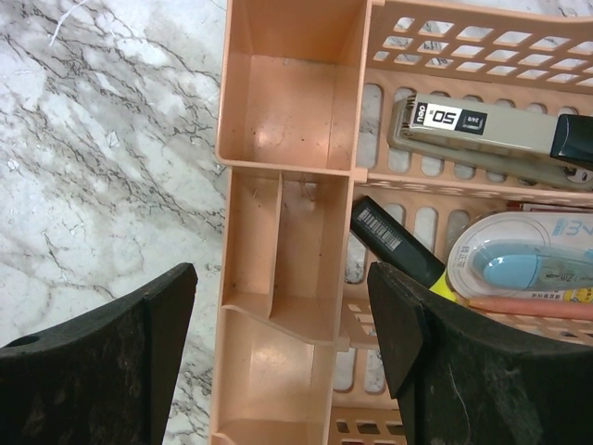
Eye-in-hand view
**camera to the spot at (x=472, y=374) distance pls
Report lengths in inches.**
About 2.7 in.

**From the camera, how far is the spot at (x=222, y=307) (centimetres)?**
About 21.3 cm.

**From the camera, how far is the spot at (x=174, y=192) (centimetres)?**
It's about 25.0 cm away.

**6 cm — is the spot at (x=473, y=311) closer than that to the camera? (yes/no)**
No

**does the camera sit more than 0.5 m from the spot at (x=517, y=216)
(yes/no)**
No

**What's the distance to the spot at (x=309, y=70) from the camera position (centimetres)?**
Its depth is about 24.7 cm.

